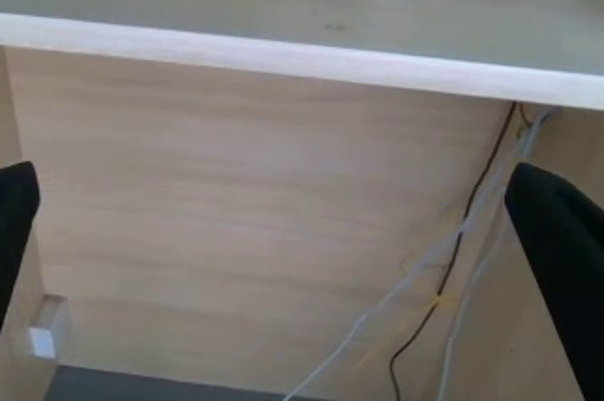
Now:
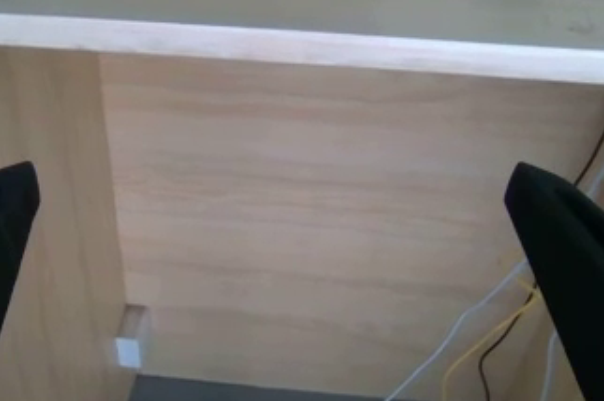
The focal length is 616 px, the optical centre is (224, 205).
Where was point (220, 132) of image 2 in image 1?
[123, 123]
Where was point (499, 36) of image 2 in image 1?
[256, 32]
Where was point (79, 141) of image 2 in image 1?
out of view
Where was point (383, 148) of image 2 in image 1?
[284, 146]
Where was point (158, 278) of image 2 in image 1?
[71, 268]
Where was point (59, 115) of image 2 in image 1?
out of view
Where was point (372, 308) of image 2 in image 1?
[283, 306]
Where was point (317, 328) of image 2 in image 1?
[231, 324]
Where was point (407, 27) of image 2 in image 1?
[169, 19]
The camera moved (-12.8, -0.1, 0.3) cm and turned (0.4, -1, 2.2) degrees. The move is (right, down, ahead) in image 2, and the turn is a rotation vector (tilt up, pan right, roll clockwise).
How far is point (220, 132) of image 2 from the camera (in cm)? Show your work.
Match in image 1: (123, 123)
Lens distortion: small
With the camera's turn undone = (123, 123) rotated by (-0.4, 1, -2.2) degrees = (131, 131)
Shift in x = 131 - 220 = -89 px
Pixels from centre = 131 - 224 = -93 px
Depth = (focal length · move right - pixels from centre · move ahead) / shift = (616 · (-12.8) - (-93) · 0.3) / (-89) = (-7884.8 - (-27.9)) / (-89) = -7856.9 / (-89) = 88.3 cm
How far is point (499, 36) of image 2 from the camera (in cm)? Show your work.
Match in image 1: (256, 32)
Lens distortion: small
With the camera's turn undone = (256, 32) rotated by (-0.4, 1, -2.2) degrees = (260, 35)
Shift in x = 260 - 499 = -239 px
Pixels from centre = 260 - 224 = 36 px
Depth = (focal length · move right - pixels from centre · move ahead) / shift = (616 · (-12.8) - 36 · 0.3) / (-239) = (-7884.8 - 10.8) / (-239) = -7895.6 / (-239) = 33.0 cm
